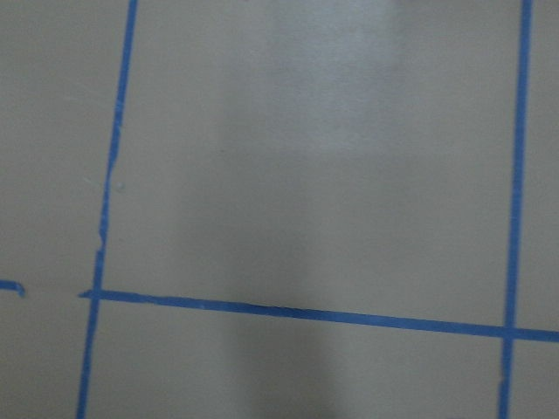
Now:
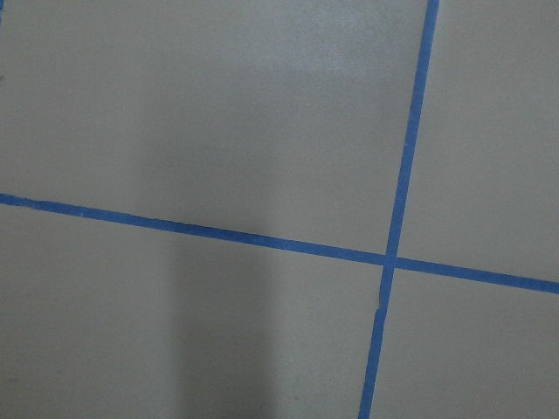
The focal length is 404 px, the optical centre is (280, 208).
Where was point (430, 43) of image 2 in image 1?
[523, 120]
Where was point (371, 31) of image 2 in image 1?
[465, 114]
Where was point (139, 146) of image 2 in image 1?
[252, 238]
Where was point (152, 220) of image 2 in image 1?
[270, 307]
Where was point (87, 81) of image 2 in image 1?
[200, 181]
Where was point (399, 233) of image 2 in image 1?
[515, 304]
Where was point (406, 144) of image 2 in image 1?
[511, 217]
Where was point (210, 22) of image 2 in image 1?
[311, 118]
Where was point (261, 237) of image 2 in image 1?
[378, 318]
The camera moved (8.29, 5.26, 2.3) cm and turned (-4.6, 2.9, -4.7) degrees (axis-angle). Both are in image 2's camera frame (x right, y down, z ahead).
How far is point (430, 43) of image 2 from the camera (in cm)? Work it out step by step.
Same point in image 1: (523, 120)
Lens distortion: small
With the camera's turn undone = (523, 120) rotated by (4.6, -2.9, 4.7) degrees = (508, 108)
Shift in x = 508 - 430 = 78 px
Pixels from centre = 508 - 280 = 228 px
Depth = (focal length * move right - pixels from centre * move ahead) / shift = (404 * 8.29 - 228 * 2.3) / 78 = (3349.16 - 524.4) / 78 = 2824.76 / 78 = 36.2 cm
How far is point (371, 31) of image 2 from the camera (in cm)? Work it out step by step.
Same point in image 1: (465, 114)
Lens distortion: small
With the camera's turn undone = (465, 114) rotated by (4.6, -2.9, 4.7) degrees = (453, 96)
Shift in x = 453 - 371 = 82 px
Pixels from centre = 453 - 280 = 173 px
Depth = (focal length * move right - pixels from centre * move ahead) / shift = (404 * 8.29 - 173 * 2.3) / 82 = (3349.16 - 397.9) / 82 = 2951.26 / 82 = 36.0 cm
